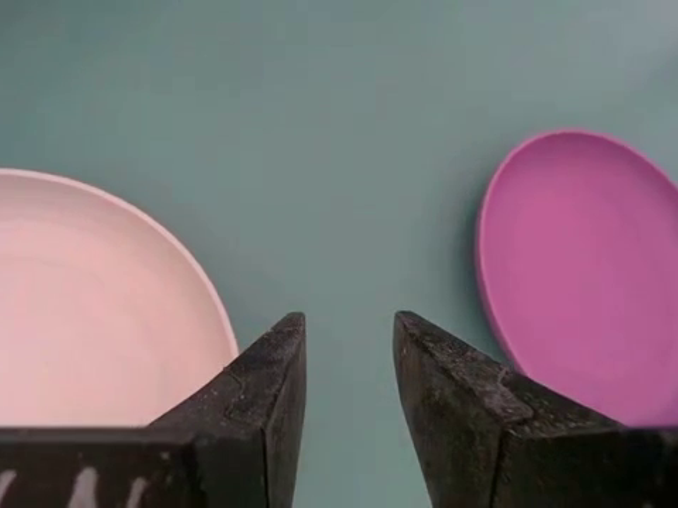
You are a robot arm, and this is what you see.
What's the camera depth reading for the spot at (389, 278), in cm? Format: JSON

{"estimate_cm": 25.6}

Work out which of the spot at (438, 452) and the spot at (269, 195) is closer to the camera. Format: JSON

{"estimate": "spot at (438, 452)"}

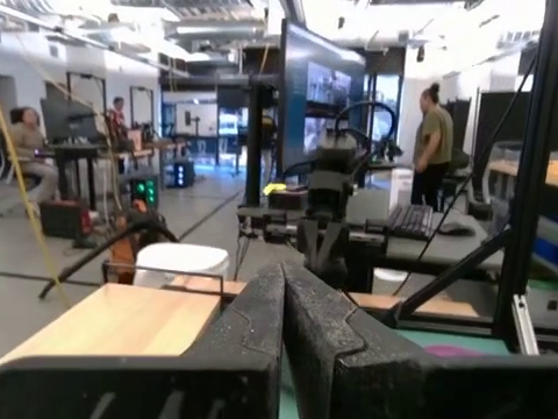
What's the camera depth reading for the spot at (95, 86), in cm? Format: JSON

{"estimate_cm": 489.0}

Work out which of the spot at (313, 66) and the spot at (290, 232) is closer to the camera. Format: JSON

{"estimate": "spot at (290, 232)"}

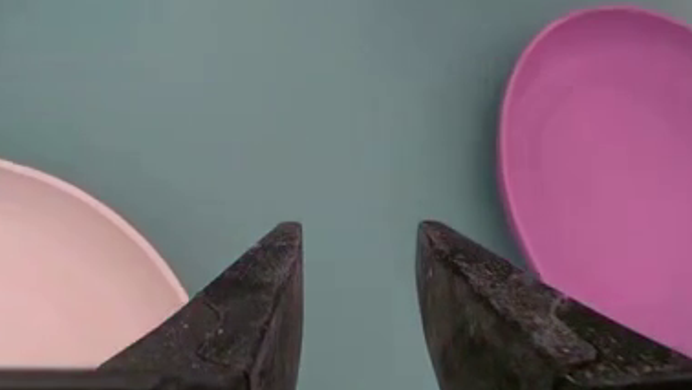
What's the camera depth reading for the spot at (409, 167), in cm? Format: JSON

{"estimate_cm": 27.2}

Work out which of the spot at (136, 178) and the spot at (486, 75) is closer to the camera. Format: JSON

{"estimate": "spot at (136, 178)"}

